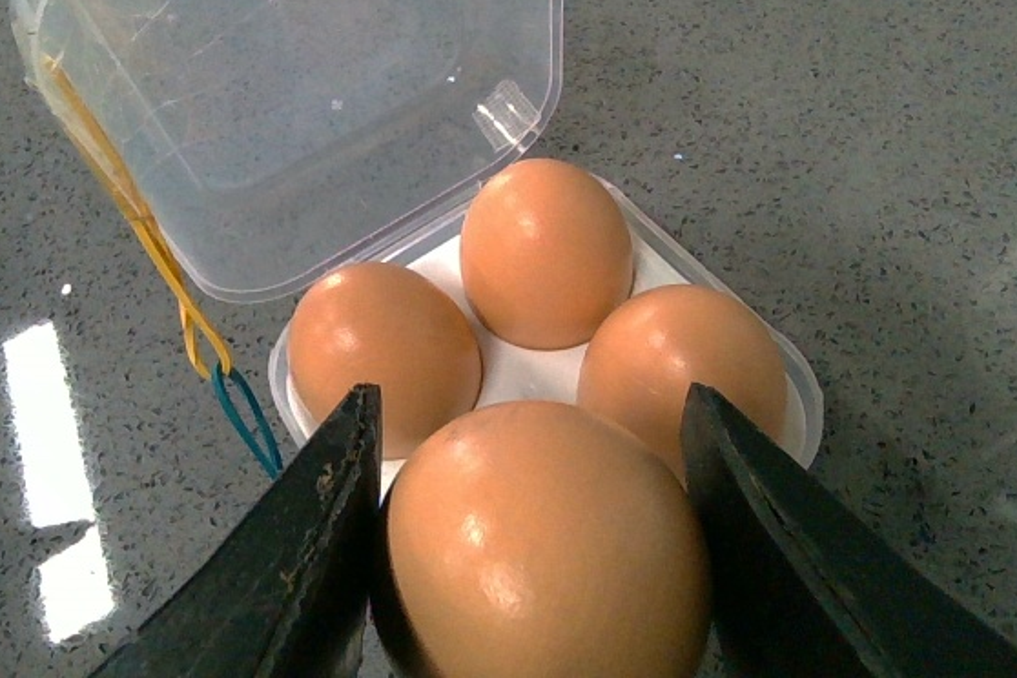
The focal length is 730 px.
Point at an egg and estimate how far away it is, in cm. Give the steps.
Position in the image: (374, 323)
Edges: (306, 409), (453, 301)
Apparent span = sqrt((453 - 306)**2 + (409 - 301)**2) = 182 px
Real span ~ 4.0 cm
Distance from the camera = focal length * real span / apparent span = 730 * 4.0 / 182 = 16.0 cm
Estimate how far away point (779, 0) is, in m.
0.287
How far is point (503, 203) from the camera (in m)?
0.166
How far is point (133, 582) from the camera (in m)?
0.183
